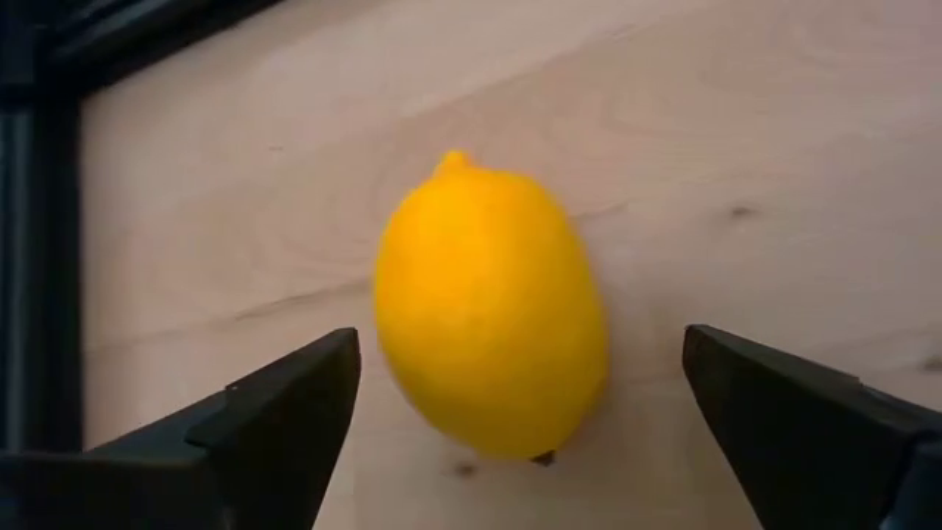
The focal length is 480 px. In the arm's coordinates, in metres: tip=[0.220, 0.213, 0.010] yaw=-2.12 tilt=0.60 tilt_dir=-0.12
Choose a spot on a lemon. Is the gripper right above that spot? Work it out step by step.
Lemon: at (489, 302)
Spot straight below the gripper: (518, 352)
Error right in the image ≈ 0.001 m
Error up in the image ≈ 0.009 m
Image right, in the arm's axes = (cos(yaw), sin(yaw)) = (cos(-2.12), sin(-2.12)) = (-0.522, -0.853)
Image up, in the arm's axes = (-sin(yaw), cos(yaw)) = (0.853, -0.522)
Move = error right × image right + error up × image up = 0.001 × (-0.522, -0.853) + 0.009 × (0.853, -0.522) = (0.007, -0.006) m
Goal = tip + move = (0.220, 0.213) + (0.007, -0.006) = (0.227, 0.207) m
Distance to move = √(0.007² + (-0.006)²) = 0.009 m
Lined up (within 0.02 m)? 0.009 < 0.02, so yes
